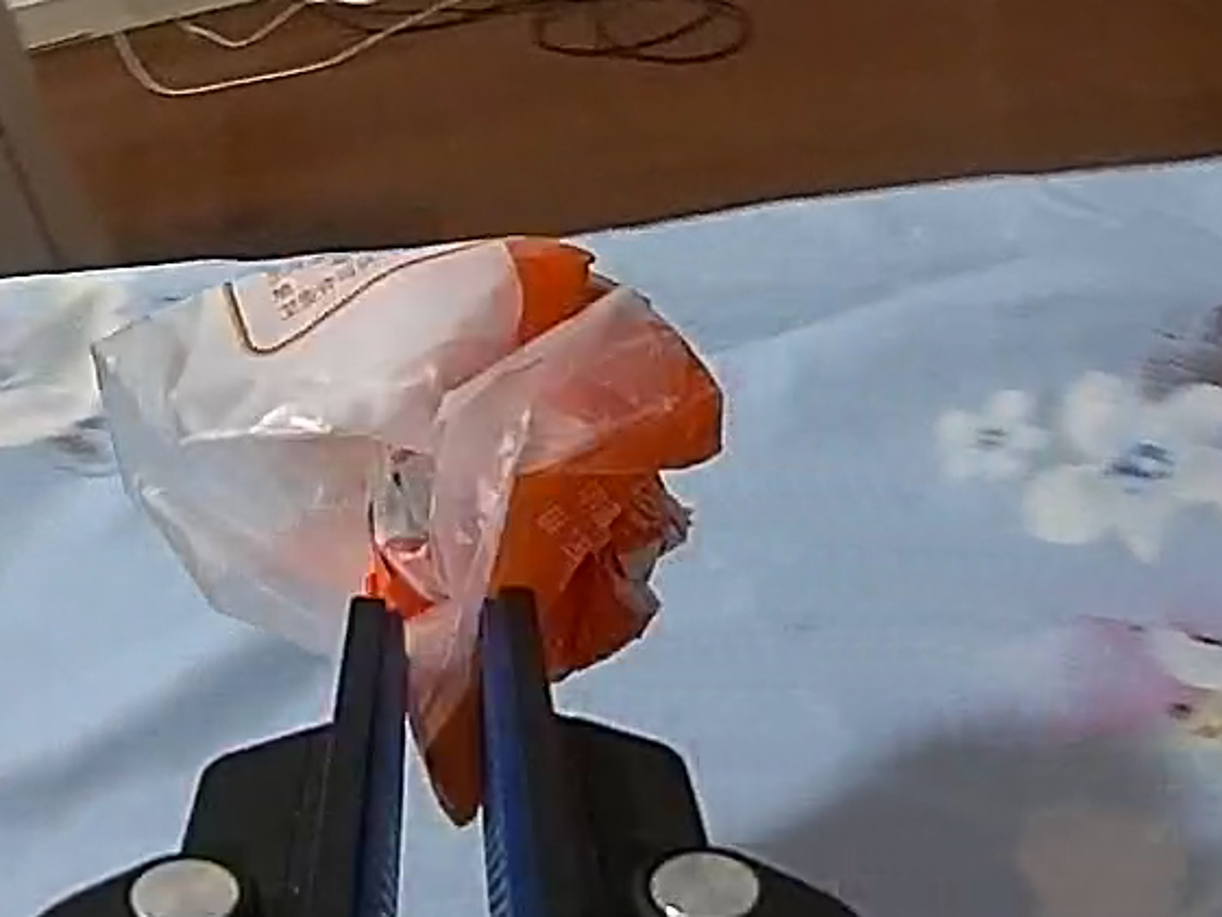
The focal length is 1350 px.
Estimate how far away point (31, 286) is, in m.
0.368
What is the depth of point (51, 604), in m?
0.285
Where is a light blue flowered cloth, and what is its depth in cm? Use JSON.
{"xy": [1127, 547], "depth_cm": 22.7}
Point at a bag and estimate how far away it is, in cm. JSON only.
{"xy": [436, 430], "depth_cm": 12.9}
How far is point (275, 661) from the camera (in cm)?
25.9
